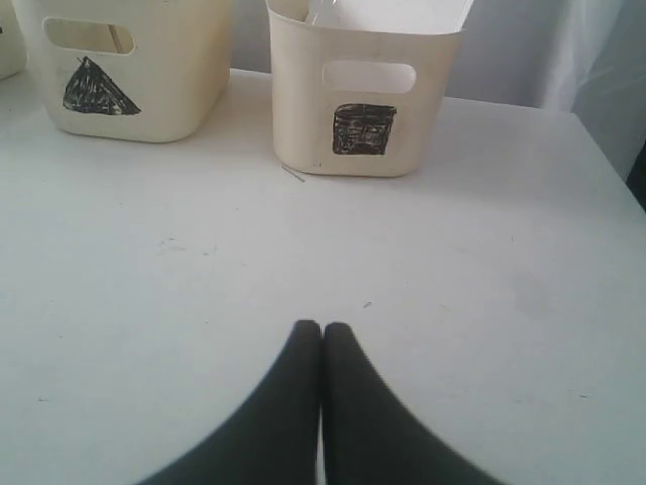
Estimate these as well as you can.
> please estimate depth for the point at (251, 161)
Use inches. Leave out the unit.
20.7
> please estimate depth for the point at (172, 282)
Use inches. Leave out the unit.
14.6
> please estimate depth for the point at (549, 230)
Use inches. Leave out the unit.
17.7
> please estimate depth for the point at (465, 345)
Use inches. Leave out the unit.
13.3
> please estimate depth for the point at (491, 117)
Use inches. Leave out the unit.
25.4
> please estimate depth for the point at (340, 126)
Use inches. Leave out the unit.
18.1
